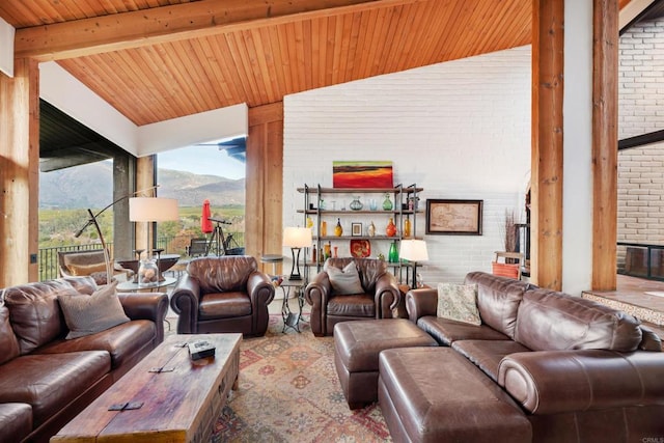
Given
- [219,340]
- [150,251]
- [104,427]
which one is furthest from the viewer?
[150,251]

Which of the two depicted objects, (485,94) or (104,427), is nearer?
(104,427)

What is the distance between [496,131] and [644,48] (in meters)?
1.79

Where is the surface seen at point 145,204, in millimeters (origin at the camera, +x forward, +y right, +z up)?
(2916, -1887, 168)

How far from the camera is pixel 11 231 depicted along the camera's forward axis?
273 centimetres

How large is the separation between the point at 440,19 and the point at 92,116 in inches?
180

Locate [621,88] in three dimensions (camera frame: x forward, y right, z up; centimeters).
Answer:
(370, 373, 171)

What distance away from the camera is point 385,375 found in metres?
1.71

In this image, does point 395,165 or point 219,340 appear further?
point 395,165

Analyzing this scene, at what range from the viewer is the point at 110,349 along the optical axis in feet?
6.43

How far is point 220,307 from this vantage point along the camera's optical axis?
2961 mm

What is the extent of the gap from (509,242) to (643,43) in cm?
294

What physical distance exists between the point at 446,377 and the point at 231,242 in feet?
14.3

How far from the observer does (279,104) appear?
4.80 meters

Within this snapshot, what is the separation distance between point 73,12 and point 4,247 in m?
2.31

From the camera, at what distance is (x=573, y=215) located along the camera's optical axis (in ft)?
8.40

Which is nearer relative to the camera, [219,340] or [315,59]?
[219,340]

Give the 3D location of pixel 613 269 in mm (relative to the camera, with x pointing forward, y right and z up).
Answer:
(2539, 2485, -421)

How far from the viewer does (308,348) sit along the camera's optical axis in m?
2.86

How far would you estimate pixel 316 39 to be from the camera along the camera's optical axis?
3.61m

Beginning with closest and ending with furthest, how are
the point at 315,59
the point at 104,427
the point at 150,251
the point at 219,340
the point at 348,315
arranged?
1. the point at 104,427
2. the point at 219,340
3. the point at 348,315
4. the point at 315,59
5. the point at 150,251

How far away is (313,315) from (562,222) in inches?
99.0

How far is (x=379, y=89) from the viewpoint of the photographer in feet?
15.5
